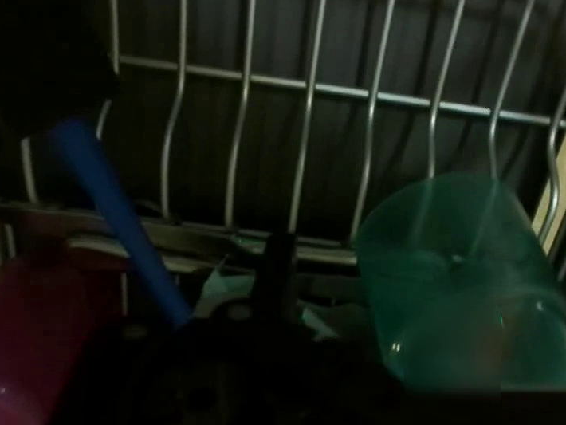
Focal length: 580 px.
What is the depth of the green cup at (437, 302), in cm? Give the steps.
Physical size ≈ 8.0 cm
Endpoints: (371, 321), (552, 270)
Size in pixels = sqrt((552 - 371)^2 + (321 - 270)^2) = 188 px
Distance = focal length * physical size / size in pixels = 580 * 8.0 / 188 = 24.7 cm
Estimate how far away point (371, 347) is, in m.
0.310
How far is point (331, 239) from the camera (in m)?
0.343
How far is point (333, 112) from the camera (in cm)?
31.0
